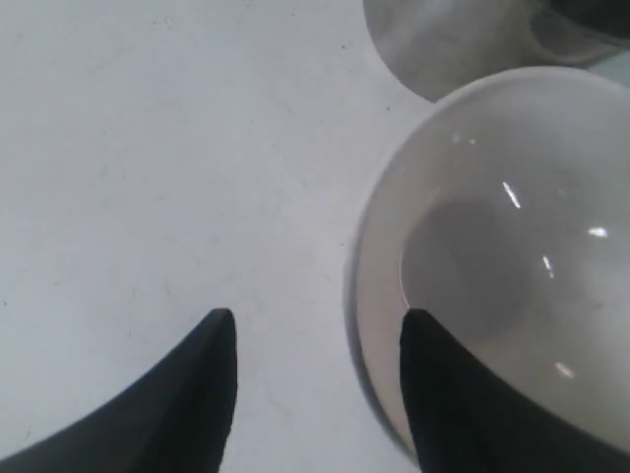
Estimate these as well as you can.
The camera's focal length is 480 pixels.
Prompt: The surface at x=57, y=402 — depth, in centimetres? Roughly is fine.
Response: about 14 cm

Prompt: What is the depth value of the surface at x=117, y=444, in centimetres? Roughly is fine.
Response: about 6 cm

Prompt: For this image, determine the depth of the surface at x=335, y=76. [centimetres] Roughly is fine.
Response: about 16 cm

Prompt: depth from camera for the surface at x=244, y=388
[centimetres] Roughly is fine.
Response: about 15 cm

